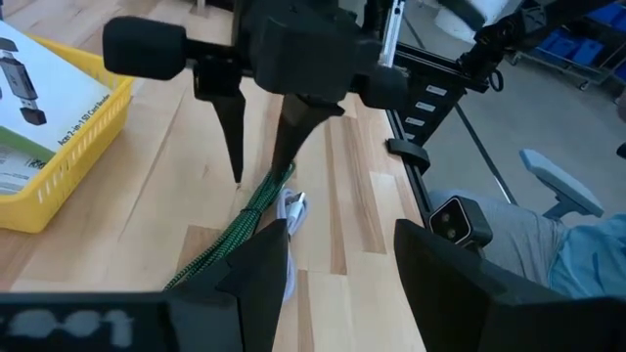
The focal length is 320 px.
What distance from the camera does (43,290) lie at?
0.626ft

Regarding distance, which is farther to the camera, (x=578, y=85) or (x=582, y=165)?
(x=578, y=85)

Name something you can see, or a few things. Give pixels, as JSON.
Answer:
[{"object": "green cable", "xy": [245, 220]}]

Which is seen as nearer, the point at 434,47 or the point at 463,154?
the point at 463,154

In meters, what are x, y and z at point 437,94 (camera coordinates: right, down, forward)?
(0.259, -0.178, 0.667)

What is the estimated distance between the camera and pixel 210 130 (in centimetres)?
33.2

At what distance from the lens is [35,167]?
221 millimetres

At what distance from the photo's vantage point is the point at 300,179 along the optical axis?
0.328 metres

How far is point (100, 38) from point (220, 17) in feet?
0.652

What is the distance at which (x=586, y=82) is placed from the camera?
156.60 inches

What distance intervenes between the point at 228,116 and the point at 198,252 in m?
0.105

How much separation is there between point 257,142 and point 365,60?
0.204m

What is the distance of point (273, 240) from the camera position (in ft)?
0.283

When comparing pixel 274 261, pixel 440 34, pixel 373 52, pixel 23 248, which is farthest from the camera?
pixel 440 34

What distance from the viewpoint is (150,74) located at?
177 millimetres

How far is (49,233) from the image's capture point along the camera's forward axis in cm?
21.3

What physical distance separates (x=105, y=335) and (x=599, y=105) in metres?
5.680

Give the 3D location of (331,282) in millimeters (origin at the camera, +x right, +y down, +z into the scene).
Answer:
(13, 85, 260)
